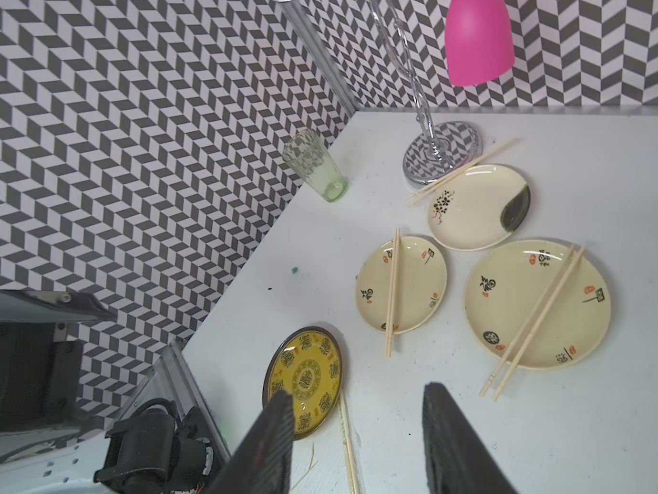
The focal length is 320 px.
Q1. How far into the scene is the yellow patterned plate at x=305, y=365, counting from the camera?
A1. 19.5 in

Q2. Am I, at my fingertips, closer than 30 in to the tan stick at x=579, y=256? Write 1 for yes and 0 for no.
A2. 1

Q3. how far is the yellow patterned plate at x=305, y=365 off the gripper centerline, left or right?
A3. Left 2.1 in

